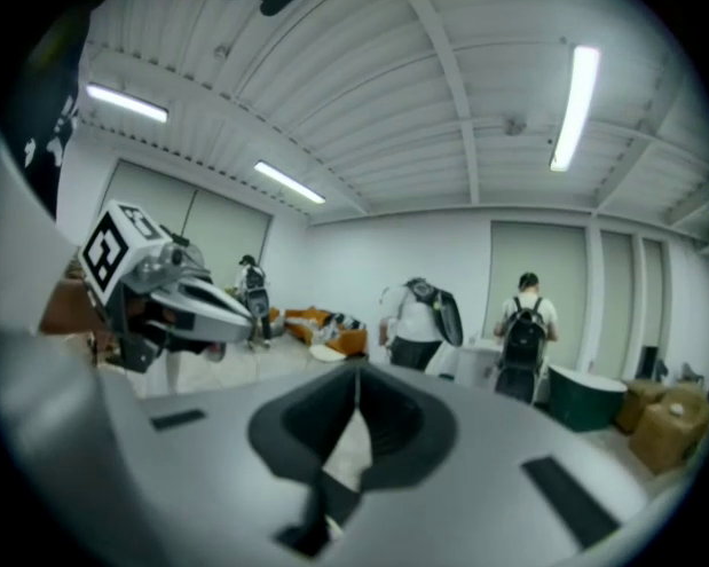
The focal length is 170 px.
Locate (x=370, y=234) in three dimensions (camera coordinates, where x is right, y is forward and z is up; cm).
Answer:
(32.1, 335.2, 98.8)

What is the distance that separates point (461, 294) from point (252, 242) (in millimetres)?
4324

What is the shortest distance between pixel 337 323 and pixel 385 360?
1.12 metres

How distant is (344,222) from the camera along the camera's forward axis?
3.81 metres

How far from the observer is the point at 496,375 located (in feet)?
4.86

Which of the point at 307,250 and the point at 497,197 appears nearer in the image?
the point at 497,197

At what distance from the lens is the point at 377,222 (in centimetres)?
329.3

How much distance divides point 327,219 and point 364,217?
1.03 metres

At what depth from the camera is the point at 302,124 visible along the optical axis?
1474mm

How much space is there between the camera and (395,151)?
1.73 m

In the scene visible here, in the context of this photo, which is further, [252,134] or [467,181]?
[467,181]

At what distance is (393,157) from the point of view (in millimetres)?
1862

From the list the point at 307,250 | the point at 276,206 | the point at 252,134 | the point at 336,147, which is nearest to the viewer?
the point at 252,134

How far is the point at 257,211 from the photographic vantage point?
11.701 ft

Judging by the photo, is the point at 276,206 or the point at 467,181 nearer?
the point at 467,181

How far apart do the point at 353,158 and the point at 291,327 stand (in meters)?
3.28

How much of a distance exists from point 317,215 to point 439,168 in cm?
318.6

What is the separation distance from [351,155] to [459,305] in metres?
2.58

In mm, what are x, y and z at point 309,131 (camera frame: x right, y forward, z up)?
(-533, 1581, 1786)

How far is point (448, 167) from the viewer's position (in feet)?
5.86

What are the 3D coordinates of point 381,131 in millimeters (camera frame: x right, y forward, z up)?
(294, 1472, 1647)

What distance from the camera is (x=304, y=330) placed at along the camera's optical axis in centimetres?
321.8

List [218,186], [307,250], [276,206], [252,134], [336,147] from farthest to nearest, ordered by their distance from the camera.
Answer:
[307,250], [276,206], [218,186], [336,147], [252,134]
